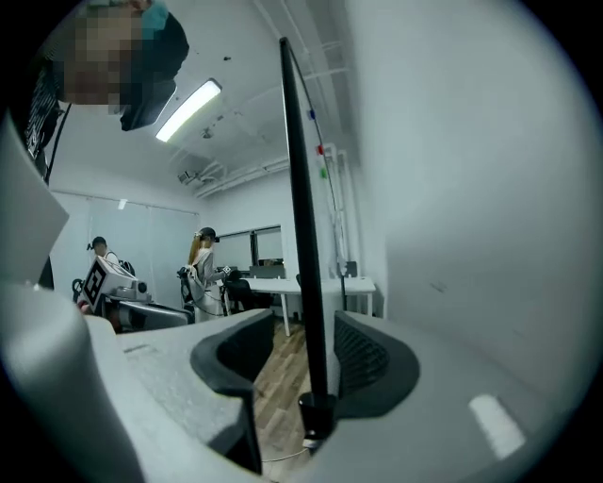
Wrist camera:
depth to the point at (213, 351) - 1.8 inches
